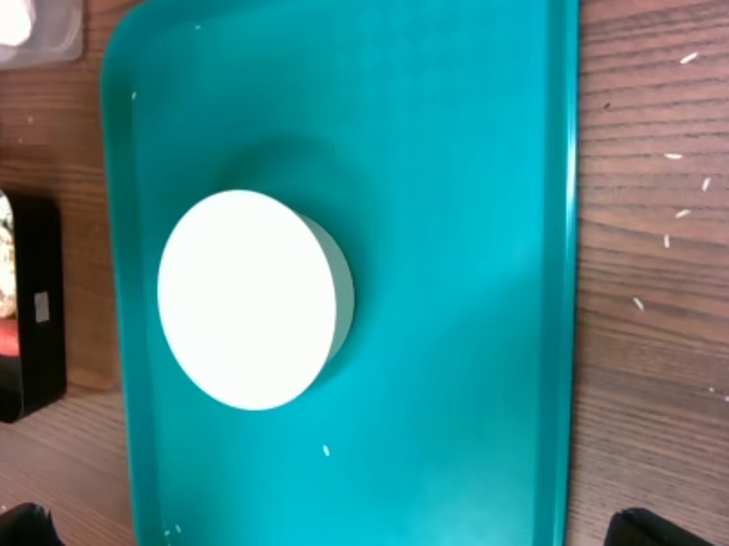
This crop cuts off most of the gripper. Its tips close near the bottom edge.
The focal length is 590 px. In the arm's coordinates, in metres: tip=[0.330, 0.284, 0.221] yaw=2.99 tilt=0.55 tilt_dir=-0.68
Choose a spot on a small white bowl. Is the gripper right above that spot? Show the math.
Small white bowl: pixel (255, 286)
Spot straight below the gripper: (545, 330)
Gap right in the image: about -0.142 m
Gap up in the image: about 0.019 m
Image right, in the arm's axes = (cos(yaw), sin(yaw)) = (cos(2.99), sin(2.99)) = (-0.989, 0.151)
Image up, in the arm's axes = (-sin(yaw), cos(yaw)) = (-0.151, -0.989)
Move = gap right * image right + gap up * image up = -0.142 * (-0.989, 0.151) + 0.019 * (-0.151, -0.989) = (0.138, -0.040) m
New position = tip + move = (0.330, 0.284) + (0.138, -0.040) = (0.468, 0.244) m
Length of the move = sqrt(0.138^2 + (-0.040)^2) = 0.144 m
Lined up (within 0.02 m)? 0.144 >= 0.02, so no
